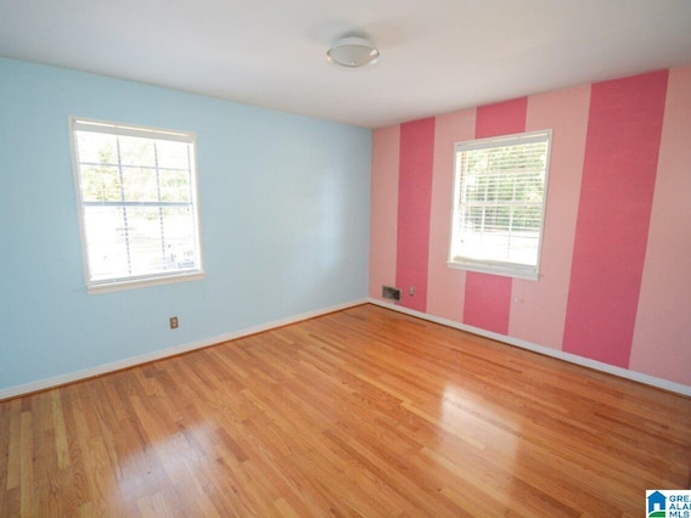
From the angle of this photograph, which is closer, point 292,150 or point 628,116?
point 628,116

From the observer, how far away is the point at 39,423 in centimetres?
214

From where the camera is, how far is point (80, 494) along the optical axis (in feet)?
5.37

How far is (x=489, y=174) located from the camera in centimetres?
366

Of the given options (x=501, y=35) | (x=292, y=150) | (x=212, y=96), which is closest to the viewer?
(x=501, y=35)

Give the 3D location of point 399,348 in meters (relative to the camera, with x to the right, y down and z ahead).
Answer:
(0.57, 0.95, 3.50)

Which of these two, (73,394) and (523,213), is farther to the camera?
(523,213)

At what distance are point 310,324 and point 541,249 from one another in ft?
8.87

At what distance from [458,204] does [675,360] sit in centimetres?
230

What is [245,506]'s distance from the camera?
1608 mm

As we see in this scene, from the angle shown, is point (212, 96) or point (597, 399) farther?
point (212, 96)

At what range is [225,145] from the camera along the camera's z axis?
3.34 meters

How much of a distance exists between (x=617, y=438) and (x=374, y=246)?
11.1 feet

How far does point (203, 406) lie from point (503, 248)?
329 centimetres

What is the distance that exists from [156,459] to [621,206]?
13.0 ft

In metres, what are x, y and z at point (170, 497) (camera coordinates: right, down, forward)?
(-0.90, 1.23, 1.64)

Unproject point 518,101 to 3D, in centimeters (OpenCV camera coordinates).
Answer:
(172, -157, 336)

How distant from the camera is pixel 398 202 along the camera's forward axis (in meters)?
4.57

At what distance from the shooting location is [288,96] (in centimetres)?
322

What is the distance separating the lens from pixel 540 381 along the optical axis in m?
2.90

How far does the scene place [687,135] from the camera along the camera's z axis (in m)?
2.59

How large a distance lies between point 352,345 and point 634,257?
263 cm

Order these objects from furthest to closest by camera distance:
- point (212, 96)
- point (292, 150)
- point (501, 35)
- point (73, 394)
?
point (292, 150), point (212, 96), point (73, 394), point (501, 35)
